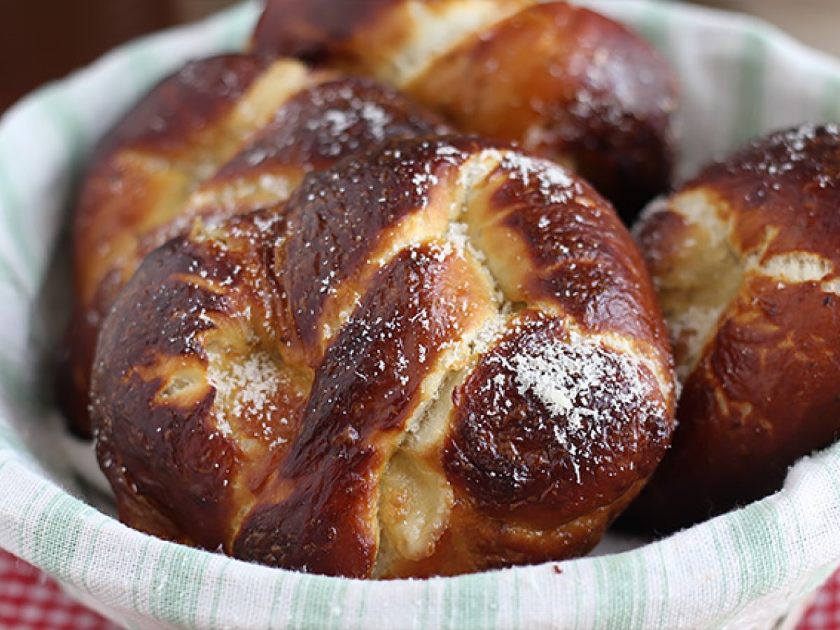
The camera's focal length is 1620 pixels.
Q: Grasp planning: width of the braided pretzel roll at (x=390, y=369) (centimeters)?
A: 10.5 centimeters
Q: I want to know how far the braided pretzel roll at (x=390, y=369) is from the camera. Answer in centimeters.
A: 28.7 centimeters
